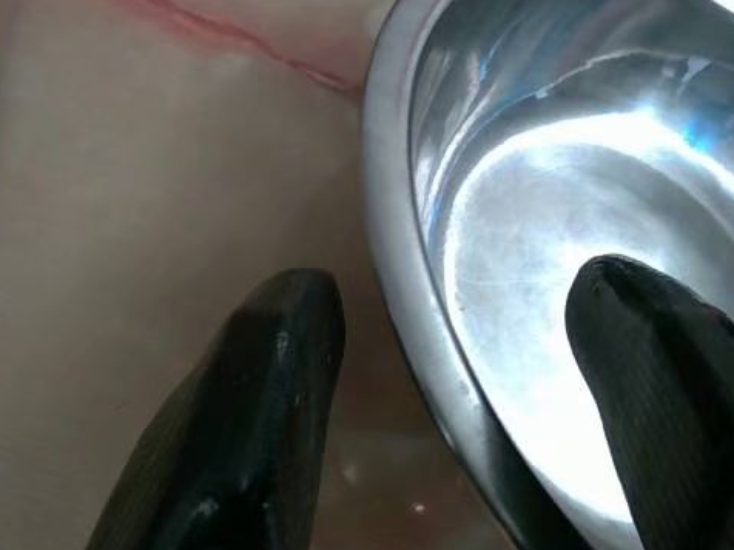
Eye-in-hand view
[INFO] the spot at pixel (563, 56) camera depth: 154 mm
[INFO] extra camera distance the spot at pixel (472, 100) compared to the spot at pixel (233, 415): 80 mm
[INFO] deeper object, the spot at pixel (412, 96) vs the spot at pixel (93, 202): The spot at pixel (93, 202)
